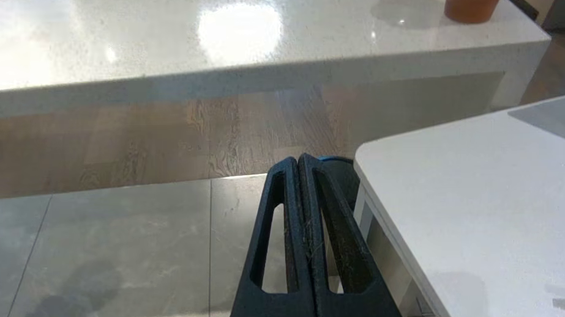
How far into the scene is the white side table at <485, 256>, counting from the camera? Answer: 387 mm
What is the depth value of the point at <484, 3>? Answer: 493 mm
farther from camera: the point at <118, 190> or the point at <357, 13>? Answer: The point at <118, 190>
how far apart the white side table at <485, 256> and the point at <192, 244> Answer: 1001 mm
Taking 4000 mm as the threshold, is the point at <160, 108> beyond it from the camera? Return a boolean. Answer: False
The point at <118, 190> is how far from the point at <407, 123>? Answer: 1057 mm
